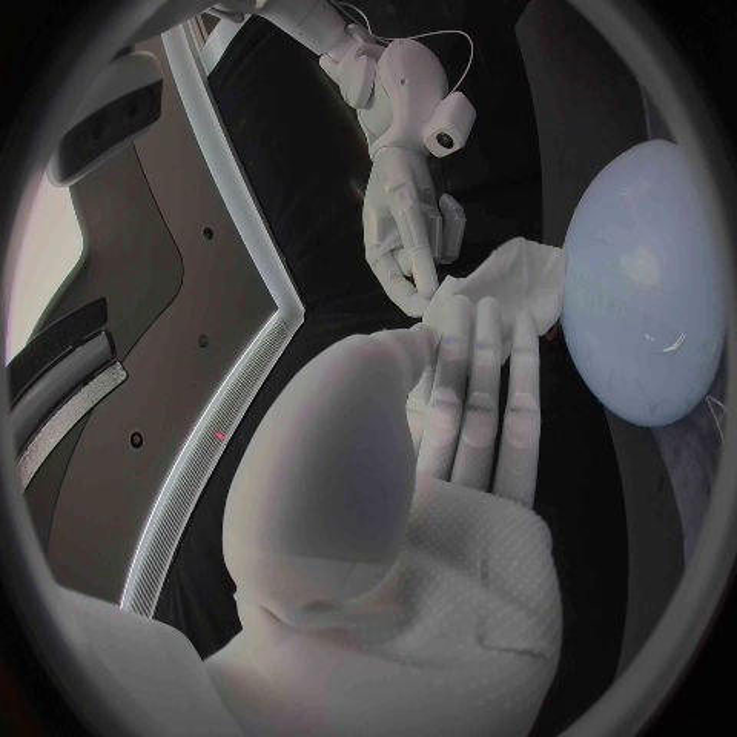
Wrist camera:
Relative to the camera, point 533,201 sits at a depth of 68 centimeters.
Relative to the camera, point 200,289 sits at a depth of 97 centimeters.
Relative to the camera, point 255,186 sits at a depth of 118 centimeters.
Relative to the camera, point 376,312 sits at a depth of 123 centimeters.
Relative to the camera, point 473,246 sits at a depth of 95 centimeters.
Relative to the camera, point 306,244 sits at a depth of 132 centimeters.
